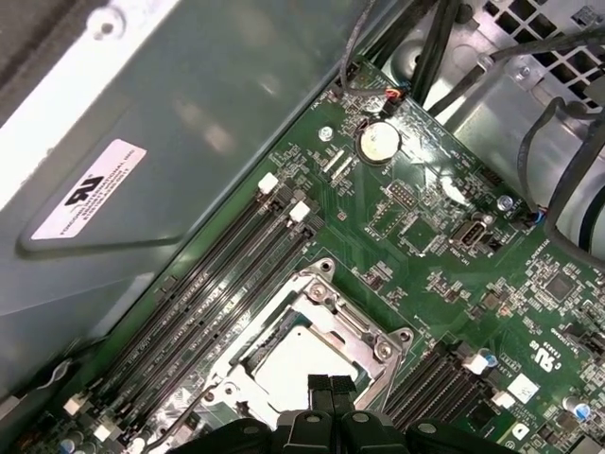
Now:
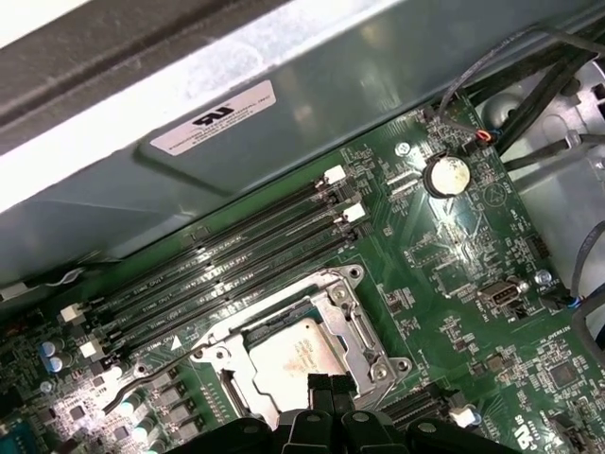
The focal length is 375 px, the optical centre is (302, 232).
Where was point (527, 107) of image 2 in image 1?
[429, 48]
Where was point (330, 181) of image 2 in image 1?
[266, 190]
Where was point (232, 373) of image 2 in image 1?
[246, 403]
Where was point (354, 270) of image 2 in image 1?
[324, 264]
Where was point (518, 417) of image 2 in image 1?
[532, 343]
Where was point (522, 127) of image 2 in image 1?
[432, 69]
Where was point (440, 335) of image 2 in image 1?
[429, 294]
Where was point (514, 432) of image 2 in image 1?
[534, 359]
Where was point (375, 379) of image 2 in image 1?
[382, 359]
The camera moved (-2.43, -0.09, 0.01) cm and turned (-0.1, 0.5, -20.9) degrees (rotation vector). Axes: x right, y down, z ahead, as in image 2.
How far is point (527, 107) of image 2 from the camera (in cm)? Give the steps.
In image 1: (429, 48)
Lens distortion: small
Without the rotation = (429, 48) rotated by (0.1, -0.5, 20.9) degrees = (483, 105)
Shift in x = 483 - 527 = -44 px
Pixels from centre = 483 - 302 = 181 px
Depth = (focal length * move right - pixels from centre * move ahead) / shift = (375 * (-2.43) - 181 * 0.01) / (-44) = (-911.25 - 1.81) / (-44) = -913.06 / (-44) = 20.8 cm
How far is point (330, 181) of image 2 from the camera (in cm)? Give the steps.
In image 1: (266, 190)
Lens distortion: small
Without the rotation = (266, 190) rotated by (0.1, -0.5, 20.9) degrees = (280, 179)
Shift in x = 280 - 330 = -50 px
Pixels from centre = 280 - 302 = -22 px
Depth = (focal length * move right - pixels from centre * move ahead) / shift = (375 * (-2.43) - (-22) * 0.01) / (-50) = (-911.25 - (-0.22)) / (-50) = -911.03 / (-50) = 18.2 cm
